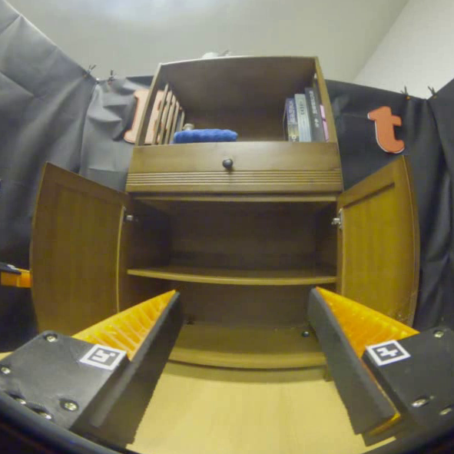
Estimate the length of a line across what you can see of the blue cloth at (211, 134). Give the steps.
Real size ≈ 17.5 cm
Edges: (173, 136), (236, 134)
Size in the image = √((236 - 173)² + (136 - 134)²) = 63 px
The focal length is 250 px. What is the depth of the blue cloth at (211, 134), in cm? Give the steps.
Distance = focal length · real size / size in the image = 250 · 17.5 / 63 = 69.4 cm
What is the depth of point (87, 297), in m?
0.429
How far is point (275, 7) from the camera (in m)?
1.508
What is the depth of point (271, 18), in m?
1.636
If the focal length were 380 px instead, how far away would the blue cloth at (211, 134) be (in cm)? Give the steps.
Distance = focal length · real size / size in the image = 380 · 17.5 / 63 = 105.6 cm
